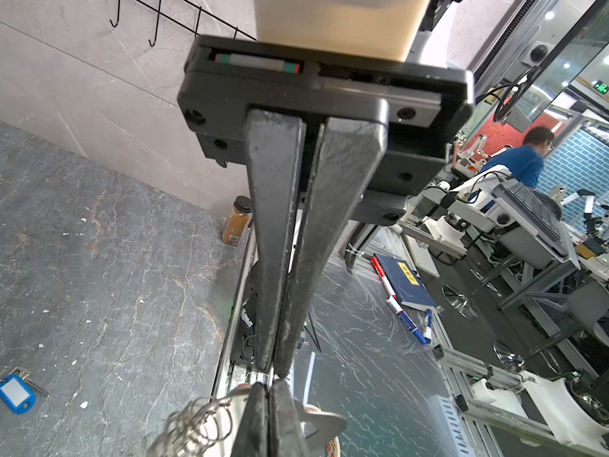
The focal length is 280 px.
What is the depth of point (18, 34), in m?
0.60
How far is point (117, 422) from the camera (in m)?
0.35
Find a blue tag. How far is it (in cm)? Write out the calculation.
Location: (15, 392)
Edge pixels: (2, 379), (29, 409)
Size in pixels = √((29 − 2)² + (409 − 379)²) = 40 px
Actual size ≈ 4.8 cm
Depth = focal length × actual size / size in pixels = 280 × 4.8 / 40 = 33.6 cm
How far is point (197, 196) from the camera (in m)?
0.78
